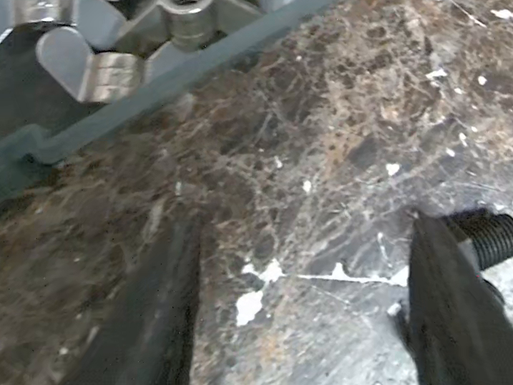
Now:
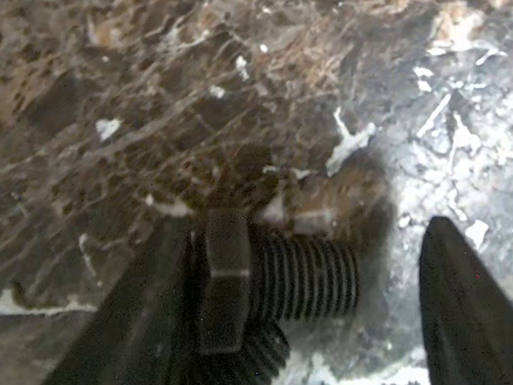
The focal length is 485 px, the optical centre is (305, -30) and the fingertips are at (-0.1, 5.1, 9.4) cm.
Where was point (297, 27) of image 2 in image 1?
[491, 118]
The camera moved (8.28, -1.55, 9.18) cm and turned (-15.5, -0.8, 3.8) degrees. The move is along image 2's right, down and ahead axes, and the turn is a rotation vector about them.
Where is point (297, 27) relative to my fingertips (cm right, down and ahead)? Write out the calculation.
Match in image 1: (491, 118)
Lens distortion: small
Without the rotation = (491, 118) rotated by (15.5, 0.8, -3.8) degrees = (496, -29)
Parallax in x = 496 - 297 = 199 px
Pixels from centre = 496 - 305 = 191 px
Depth = (focal length · move right - pixels from centre · move ahead) / parallax = (485 · 8.28 - 191 · 9.18) / 199 = (4015.8 - 1753.38) / 199 = 2262.42 / 199 = 11.4 cm
Right of the camera = (x - centre x) · depth / focal length = (297 - 305) · 11.4 / 485 = -0.2 cm
Down from the camera = (y - centre y) · depth / focal length = (27 - (-30)) · 11.4 / 485 = 1.3 cm
From the fingertips = (right, down, depth) - fingertips = (-0.2, 1.3, 11.4) - (-0.1, 5.1, 9.4) = (-0.1, -3.8, 2.0) cm
Would the fingertips close on that exact spot? no
